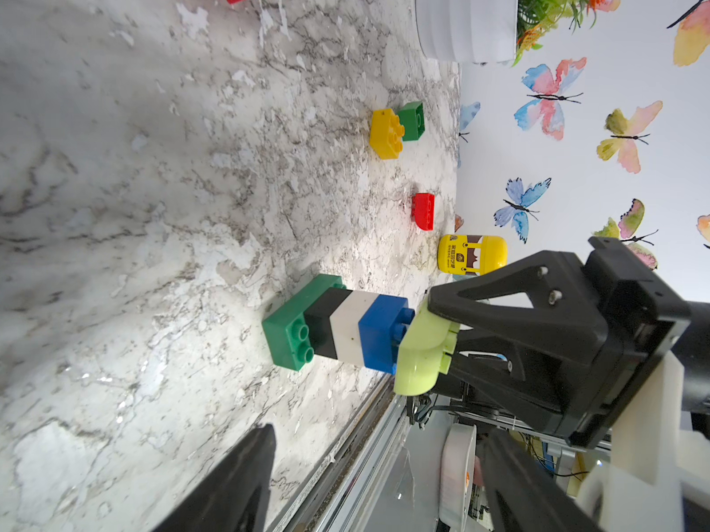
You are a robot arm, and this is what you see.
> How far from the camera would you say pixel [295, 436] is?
approx. 22.0 centimetres
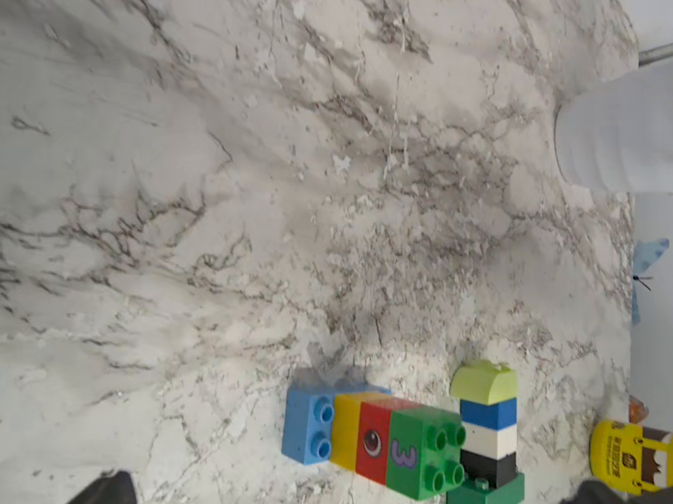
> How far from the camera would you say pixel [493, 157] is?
approx. 40.3 centimetres
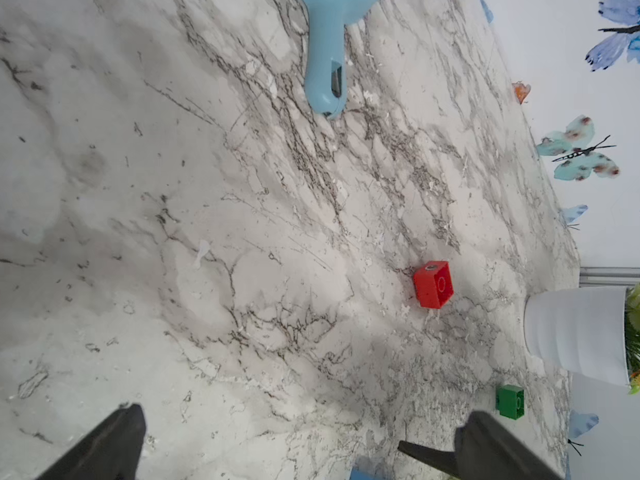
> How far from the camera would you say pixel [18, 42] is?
approx. 13.2 centimetres
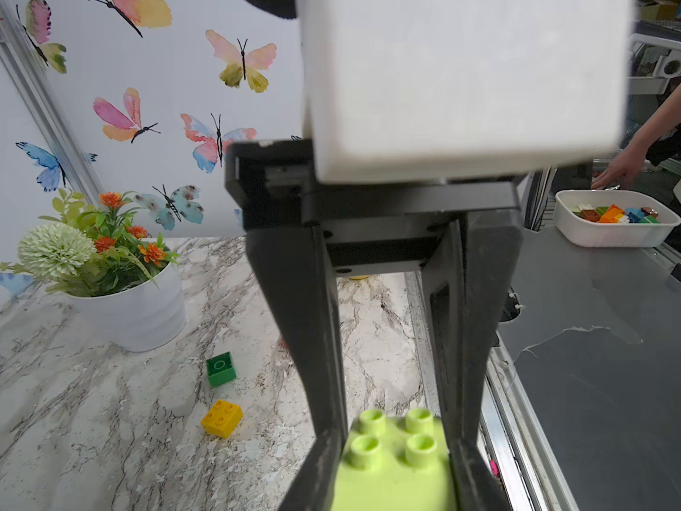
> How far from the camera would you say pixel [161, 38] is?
approx. 65.1 centimetres
